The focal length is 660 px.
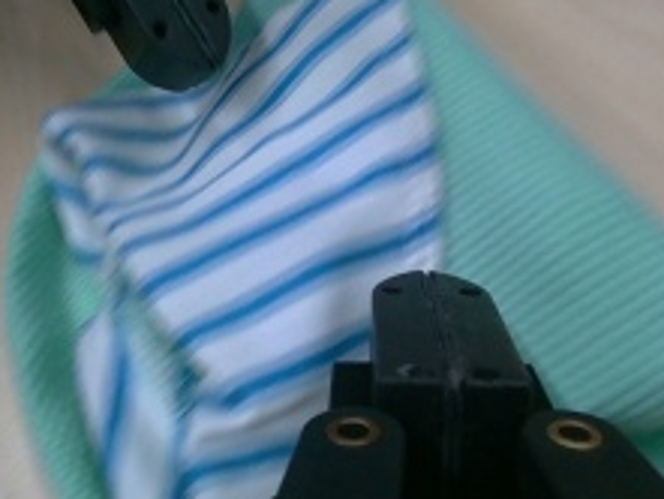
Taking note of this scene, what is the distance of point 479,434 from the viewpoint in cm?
7.2

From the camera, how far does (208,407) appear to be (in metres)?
0.119

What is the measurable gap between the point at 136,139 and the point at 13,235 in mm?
41

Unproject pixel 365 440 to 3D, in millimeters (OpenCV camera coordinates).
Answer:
(3, 20, 68)

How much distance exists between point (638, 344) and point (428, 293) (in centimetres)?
4.0

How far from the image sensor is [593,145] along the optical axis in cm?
17.2

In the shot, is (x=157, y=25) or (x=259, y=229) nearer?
(x=157, y=25)

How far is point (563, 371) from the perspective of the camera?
0.368 ft

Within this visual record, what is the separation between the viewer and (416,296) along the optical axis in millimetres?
96

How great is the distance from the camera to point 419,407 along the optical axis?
0.073m

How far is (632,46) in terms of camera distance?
0.190 meters

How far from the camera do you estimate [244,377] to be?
0.398 feet

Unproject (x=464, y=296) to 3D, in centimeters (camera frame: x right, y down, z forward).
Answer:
(2.0, 0.7, 9.6)

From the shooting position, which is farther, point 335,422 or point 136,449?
point 136,449

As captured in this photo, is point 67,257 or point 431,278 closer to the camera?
point 431,278

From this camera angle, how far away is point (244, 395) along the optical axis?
118 millimetres

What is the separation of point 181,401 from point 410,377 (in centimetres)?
6.5

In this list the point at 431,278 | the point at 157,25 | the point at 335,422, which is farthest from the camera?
the point at 157,25

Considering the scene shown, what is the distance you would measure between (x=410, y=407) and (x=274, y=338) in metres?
0.060

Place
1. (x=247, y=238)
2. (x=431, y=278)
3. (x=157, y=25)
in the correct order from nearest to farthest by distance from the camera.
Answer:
1. (x=431, y=278)
2. (x=157, y=25)
3. (x=247, y=238)

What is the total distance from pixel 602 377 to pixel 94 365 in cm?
10.8

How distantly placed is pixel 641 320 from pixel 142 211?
0.392 ft

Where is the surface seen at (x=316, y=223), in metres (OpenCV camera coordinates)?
(-0.003, -0.006, 0.155)
